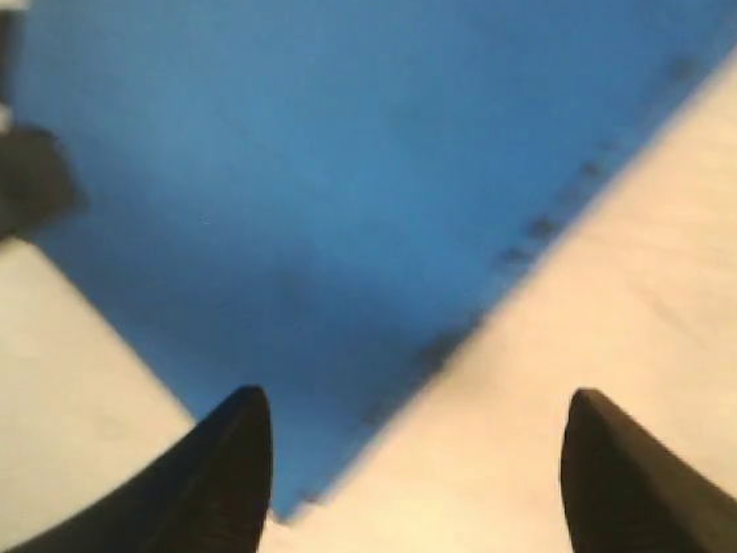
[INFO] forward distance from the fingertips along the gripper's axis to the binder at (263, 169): 2.5 inches.
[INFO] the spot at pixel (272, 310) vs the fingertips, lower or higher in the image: Higher.
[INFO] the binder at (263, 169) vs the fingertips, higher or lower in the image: Higher.
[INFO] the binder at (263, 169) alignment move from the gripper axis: 1.5 inches left, 1.4 inches up.
